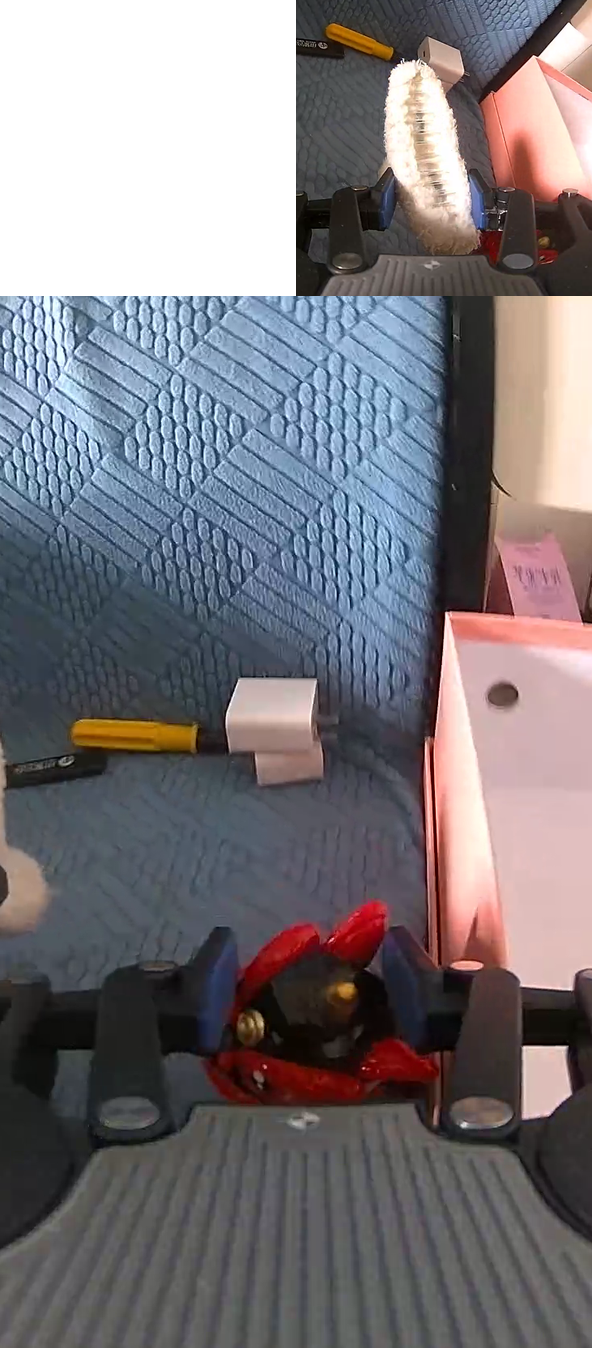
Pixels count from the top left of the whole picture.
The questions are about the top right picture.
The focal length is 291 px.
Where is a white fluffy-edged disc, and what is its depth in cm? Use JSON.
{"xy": [422, 143], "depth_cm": 13.5}
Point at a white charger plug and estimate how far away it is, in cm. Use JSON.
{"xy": [440, 56], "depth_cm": 36.1}
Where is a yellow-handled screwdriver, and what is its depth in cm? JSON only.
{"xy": [359, 41], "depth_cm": 34.8}
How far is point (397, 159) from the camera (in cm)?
13.0
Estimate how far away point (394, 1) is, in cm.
33.6
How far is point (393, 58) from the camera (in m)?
0.39
